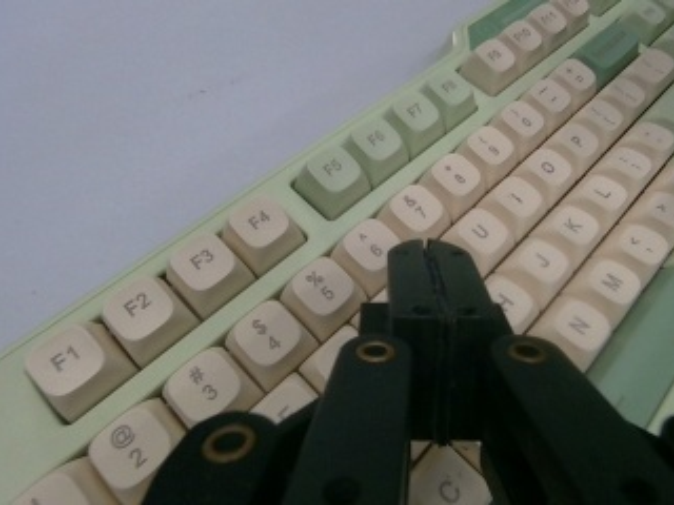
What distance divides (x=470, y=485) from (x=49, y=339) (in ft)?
0.330

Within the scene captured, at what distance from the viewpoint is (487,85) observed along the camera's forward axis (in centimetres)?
16.4

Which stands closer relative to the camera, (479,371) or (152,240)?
(479,371)

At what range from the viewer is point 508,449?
0.064m

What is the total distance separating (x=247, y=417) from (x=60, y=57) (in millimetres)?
236

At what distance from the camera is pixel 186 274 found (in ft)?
0.387

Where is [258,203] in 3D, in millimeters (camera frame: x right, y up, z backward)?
(-21, 14, -128)

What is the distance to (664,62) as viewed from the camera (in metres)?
0.172

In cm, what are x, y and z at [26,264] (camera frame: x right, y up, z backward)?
(-10.7, -0.4, -16.7)

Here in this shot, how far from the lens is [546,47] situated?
0.173m

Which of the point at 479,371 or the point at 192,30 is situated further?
the point at 192,30

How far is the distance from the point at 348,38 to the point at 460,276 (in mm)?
190

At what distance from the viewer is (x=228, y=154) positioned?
0.192 m

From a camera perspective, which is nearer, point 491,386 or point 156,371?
point 491,386

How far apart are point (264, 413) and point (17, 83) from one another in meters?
0.206

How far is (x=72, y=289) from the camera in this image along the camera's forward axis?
161 mm

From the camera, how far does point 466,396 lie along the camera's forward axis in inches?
2.89

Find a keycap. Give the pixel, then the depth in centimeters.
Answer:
[477,238], 12.9 centimeters
